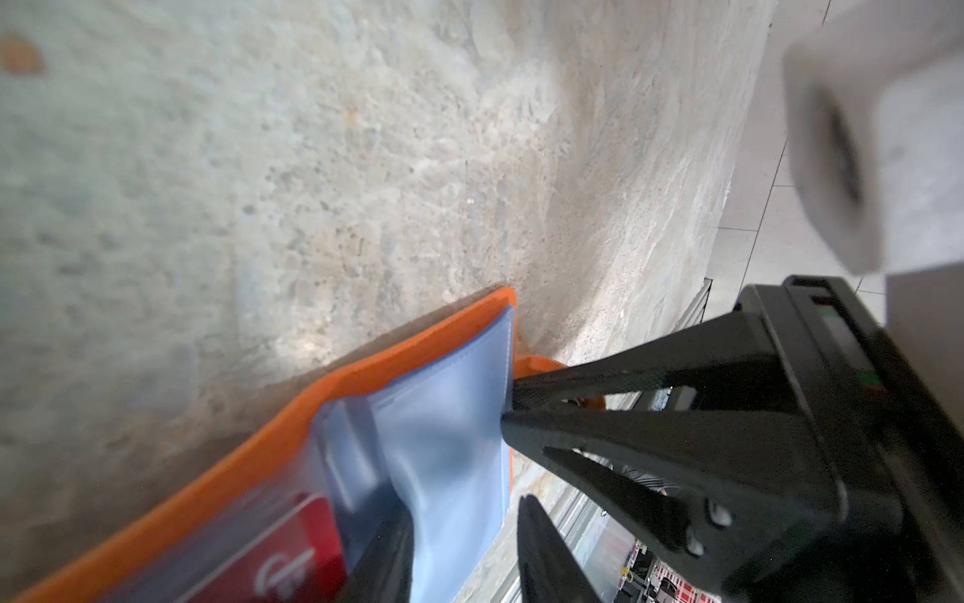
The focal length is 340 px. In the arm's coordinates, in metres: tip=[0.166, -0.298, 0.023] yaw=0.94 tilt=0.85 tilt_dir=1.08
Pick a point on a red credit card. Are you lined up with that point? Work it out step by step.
Red credit card: pixel (289, 566)
Spot straight below the gripper: (437, 496)
Error right in the picture ≈ -0.042 m
Error up in the picture ≈ 0.023 m, ignoring height (the point only appears below the landing spot because of the viewpoint)
Picture right, in the arm's axes = (cos(yaw), sin(yaw)) = (cos(0.94), sin(0.94)) = (0.590, 0.808)
Picture up, in the arm's axes = (-sin(yaw), cos(yaw)) = (-0.808, 0.590)
Move = error right × picture right + error up × picture up = -0.042 × (0.590, 0.808) + 0.023 × (-0.808, 0.590) = (-0.043, -0.020) m
New position = tip + move = (0.166, -0.298) + (-0.043, -0.020) = (0.123, -0.318) m
Distance to move = √((-0.043)² + (-0.020)²) = 0.047 m
Lined up (within 0.02 m)? 0.047 ≥ 0.02, so no
